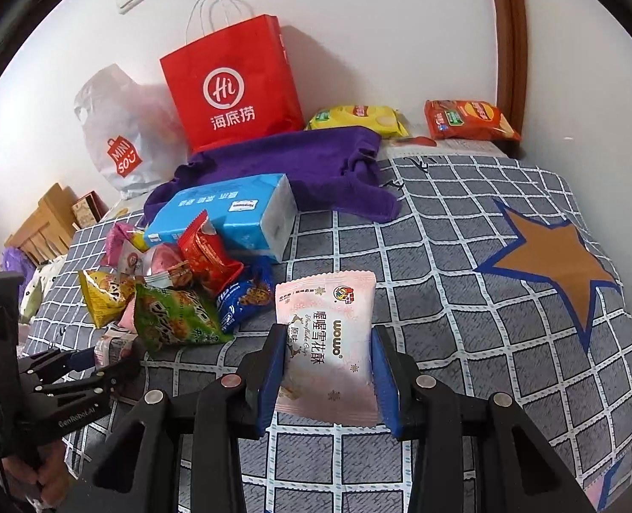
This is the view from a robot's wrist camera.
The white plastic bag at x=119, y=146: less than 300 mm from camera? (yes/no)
no

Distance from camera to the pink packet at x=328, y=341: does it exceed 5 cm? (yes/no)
yes

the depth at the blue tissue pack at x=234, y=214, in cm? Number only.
22.4

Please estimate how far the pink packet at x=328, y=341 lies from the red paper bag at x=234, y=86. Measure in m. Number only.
0.470

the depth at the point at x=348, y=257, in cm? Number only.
23.8

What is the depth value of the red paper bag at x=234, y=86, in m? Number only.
0.387

